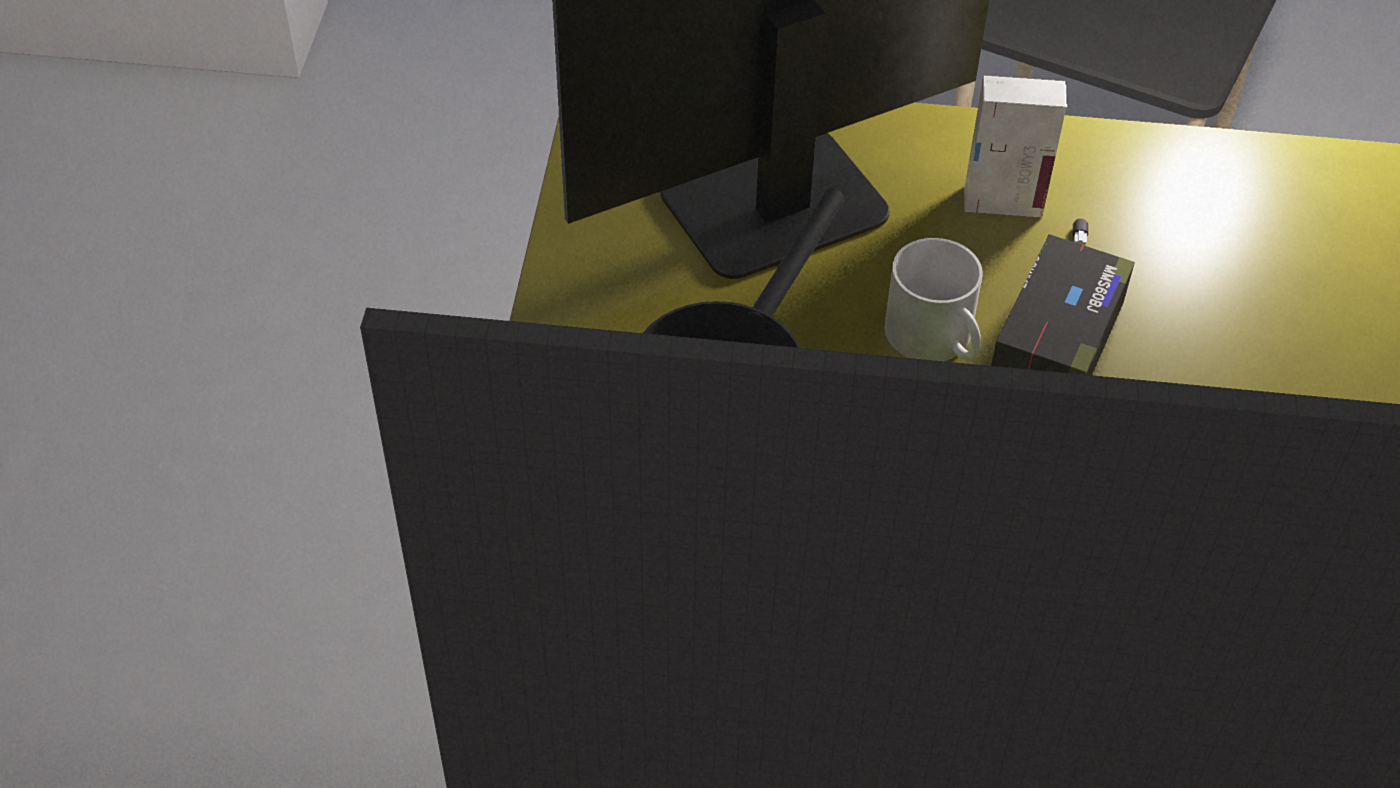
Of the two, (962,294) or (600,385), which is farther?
(962,294)

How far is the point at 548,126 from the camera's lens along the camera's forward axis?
11.527ft

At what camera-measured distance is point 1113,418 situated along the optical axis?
1353mm

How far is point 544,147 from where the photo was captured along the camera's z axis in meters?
3.476

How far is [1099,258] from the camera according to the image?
1943mm

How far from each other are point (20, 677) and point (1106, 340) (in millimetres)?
1693

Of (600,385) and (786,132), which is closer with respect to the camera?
(600,385)

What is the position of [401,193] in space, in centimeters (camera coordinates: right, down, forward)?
(-54.6, -36.6, 339.1)

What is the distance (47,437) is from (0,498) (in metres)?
0.132

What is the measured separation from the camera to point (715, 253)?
6.612ft

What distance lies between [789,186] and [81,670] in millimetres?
1390

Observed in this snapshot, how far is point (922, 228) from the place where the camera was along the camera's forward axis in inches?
81.06

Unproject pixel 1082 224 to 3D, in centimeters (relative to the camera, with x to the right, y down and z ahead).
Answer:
(42.2, -18.7, 204.7)

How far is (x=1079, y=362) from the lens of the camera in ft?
6.067

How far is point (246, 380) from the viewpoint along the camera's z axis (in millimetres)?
3099

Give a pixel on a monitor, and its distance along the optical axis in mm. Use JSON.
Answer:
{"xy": [741, 104], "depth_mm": 1931}

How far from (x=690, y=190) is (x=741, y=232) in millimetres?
86

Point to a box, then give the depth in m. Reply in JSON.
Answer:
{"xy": [1014, 145], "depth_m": 1.995}

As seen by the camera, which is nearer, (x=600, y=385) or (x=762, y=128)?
(x=600, y=385)
